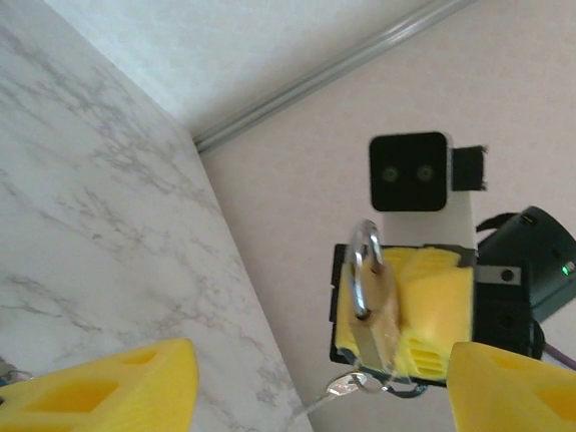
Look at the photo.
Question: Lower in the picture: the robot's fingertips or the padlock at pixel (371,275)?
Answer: the robot's fingertips

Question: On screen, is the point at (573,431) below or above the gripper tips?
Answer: below

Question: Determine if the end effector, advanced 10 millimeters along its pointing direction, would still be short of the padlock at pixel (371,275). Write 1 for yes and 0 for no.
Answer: 1

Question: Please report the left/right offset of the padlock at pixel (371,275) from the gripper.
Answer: 1.4 centimeters to the right

